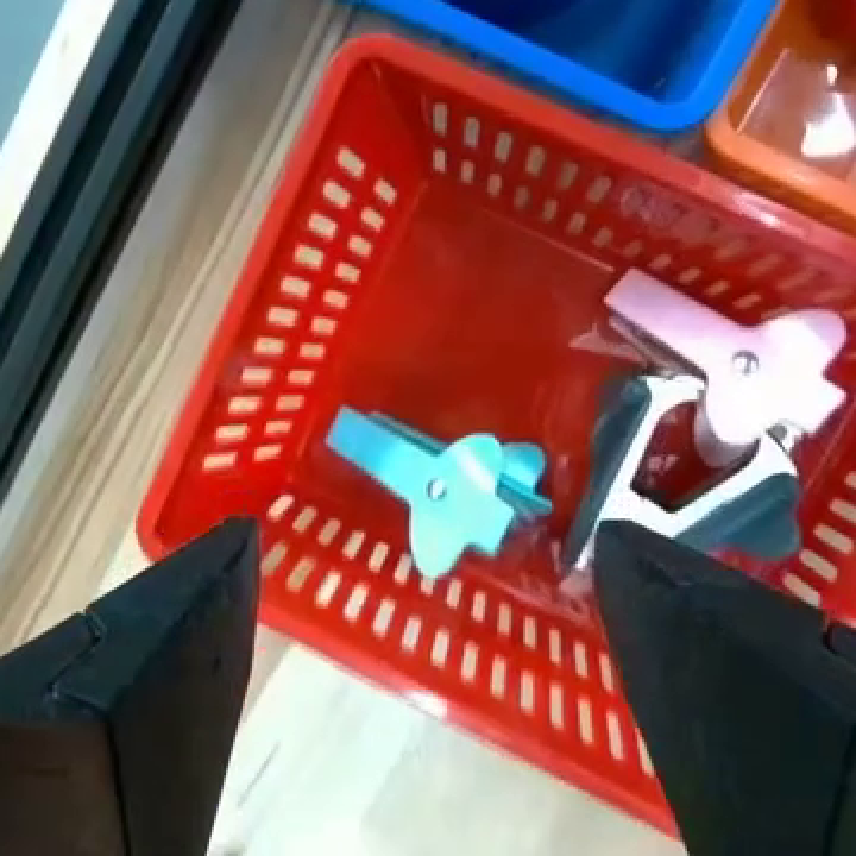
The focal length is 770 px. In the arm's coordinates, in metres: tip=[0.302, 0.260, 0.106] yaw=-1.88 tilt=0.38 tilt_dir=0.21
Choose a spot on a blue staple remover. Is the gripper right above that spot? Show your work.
Blue staple remover: pixel (438, 483)
Where the gripper would land: (466, 522)
Error right in the image ≈ -0.007 m
Error up in the image ≈ 0.007 m
Image right, in the arm's axes = (cos(yaw), sin(yaw)) = (cos(-1.88), sin(-1.88)) = (-0.304, -0.953)
Image up, in the arm's axes = (-sin(yaw), cos(yaw)) = (0.953, -0.304)
Move = error right × image right + error up × image up = -0.007 × (-0.304, -0.953) + 0.007 × (0.953, -0.304) = (0.009, 0.005) m
New position = tip + move = (0.302, 0.260) + (0.009, 0.005) = (0.311, 0.265) m
Length of the move = √(0.009² + 0.005²) = 0.010 m
Lined up (within 0.02 m)? 0.010 < 0.02, so yes
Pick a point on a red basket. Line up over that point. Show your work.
Red basket: pixel (315, 357)
Where the gripper would land: (466, 522)
Error right in the image ≈ -0.039 m
Error up in the image ≈ 0.037 m
Image right, in the arm's axes = (cos(yaw), sin(yaw)) = (cos(-1.88), sin(-1.88)) = (-0.304, -0.953)
Image up, in the arm's axes = (-sin(yaw), cos(yaw)) = (0.953, -0.304)
Move = error right × image right + error up × image up = -0.039 × (-0.304, -0.953) + 0.037 × (0.953, -0.304) = (0.047, 0.026) m
New position = tip + move = (0.302, 0.260) + (0.047, 0.026) = (0.349, 0.286) m
Length of the move = √(0.047² + 0.026²) = 0.054 m
Lined up already (within 0.02 m)? 0.054 ≥ 0.02, so no
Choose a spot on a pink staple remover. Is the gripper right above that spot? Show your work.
Pink staple remover: pixel (719, 393)
Where the gripper would land: (466, 522)
Error right in the image ≈ 0.050 m
Error up in the image ≈ 0.027 m
Image right, in the arm's axes = (cos(yaw), sin(yaw)) = (cos(-1.88), sin(-1.88)) = (-0.304, -0.953)
Image up, in the arm's axes = (-sin(yaw), cos(yaw)) = (0.953, -0.304)
Move = error right × image right + error up × image up = 0.050 × (-0.304, -0.953) + 0.027 × (0.953, -0.304) = (0.011, -0.056) m
New position = tip + move = (0.302, 0.260) + (0.011, -0.056) = (0.313, 0.204) m
Length of the move = √(0.011² + (-0.056)²) = 0.057 m
Lined up (within 0.02 m)? 0.057 ≥ 0.02, so no
